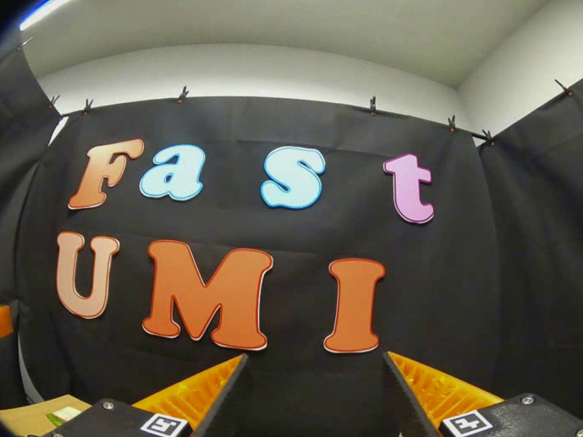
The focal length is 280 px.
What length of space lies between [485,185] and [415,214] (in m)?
0.359

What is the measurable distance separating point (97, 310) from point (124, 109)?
0.884 m

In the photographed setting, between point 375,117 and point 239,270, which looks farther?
point 375,117

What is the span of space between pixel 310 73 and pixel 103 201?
5.149 feet

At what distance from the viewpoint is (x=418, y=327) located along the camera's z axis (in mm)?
599

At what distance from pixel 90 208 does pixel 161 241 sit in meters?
0.319

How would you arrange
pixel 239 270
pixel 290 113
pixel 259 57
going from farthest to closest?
pixel 259 57, pixel 290 113, pixel 239 270

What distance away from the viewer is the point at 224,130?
843mm

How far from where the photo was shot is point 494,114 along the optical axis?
1262mm

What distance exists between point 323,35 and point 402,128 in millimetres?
1445

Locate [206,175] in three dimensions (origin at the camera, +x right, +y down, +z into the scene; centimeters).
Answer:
(-24.8, -14.4, 75.1)

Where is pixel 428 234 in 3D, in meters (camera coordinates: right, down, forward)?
(0.387, 0.047, 0.695)

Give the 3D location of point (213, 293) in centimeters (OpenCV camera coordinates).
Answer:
(-19.1, 20.2, 61.1)

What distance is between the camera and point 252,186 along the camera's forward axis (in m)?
0.736

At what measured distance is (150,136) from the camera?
32.61 inches

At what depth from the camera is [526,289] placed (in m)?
0.552

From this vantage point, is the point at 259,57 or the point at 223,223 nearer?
the point at 223,223

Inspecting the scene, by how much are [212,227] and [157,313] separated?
288mm

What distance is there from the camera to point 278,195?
72.2 cm

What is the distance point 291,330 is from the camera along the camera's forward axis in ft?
1.945

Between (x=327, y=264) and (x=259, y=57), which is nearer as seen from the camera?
(x=327, y=264)

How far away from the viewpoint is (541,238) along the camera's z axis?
552mm

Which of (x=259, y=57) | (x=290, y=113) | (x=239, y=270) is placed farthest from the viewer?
(x=259, y=57)
